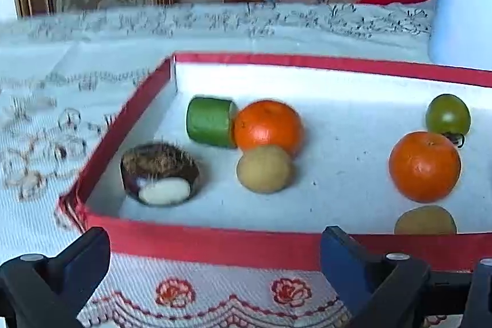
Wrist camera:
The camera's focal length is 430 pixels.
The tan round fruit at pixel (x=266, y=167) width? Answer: Around 32 millimetres, I'd say.
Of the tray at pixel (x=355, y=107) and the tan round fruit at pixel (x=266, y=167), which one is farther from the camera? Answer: Looks like the tray.
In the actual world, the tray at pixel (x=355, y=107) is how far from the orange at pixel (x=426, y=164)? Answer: That's roughly 118 millimetres.
